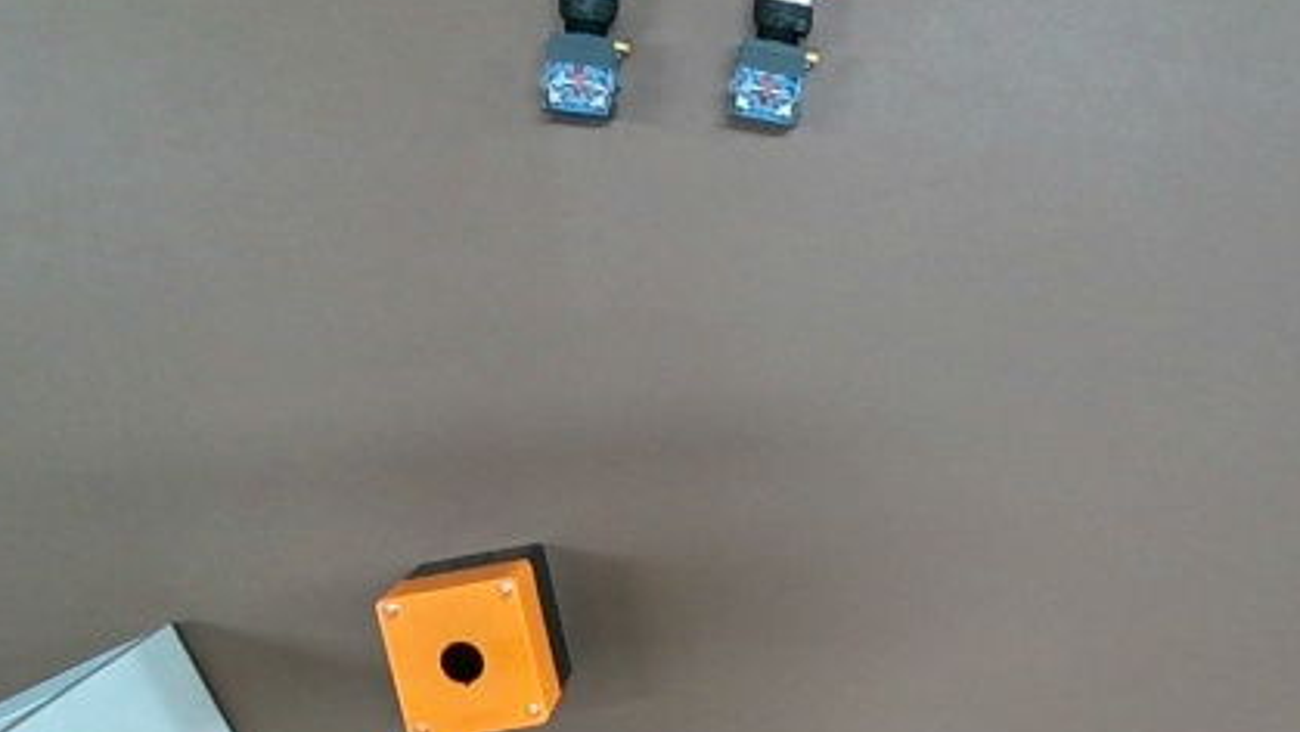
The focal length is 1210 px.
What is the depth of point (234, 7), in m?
0.615
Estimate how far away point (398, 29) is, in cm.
61.6
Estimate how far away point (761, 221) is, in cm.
62.7
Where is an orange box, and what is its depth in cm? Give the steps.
Position in the image: (476, 643)
Edges: (391, 662), (558, 629)
Span in the image = sqrt((558 - 391)**2 + (662 - 629)**2) = 170 px
True span ~ 8.3 cm
Distance from the camera = focal length * true span / span in the image = 1210 * 8.3 / 170 = 59.1 cm
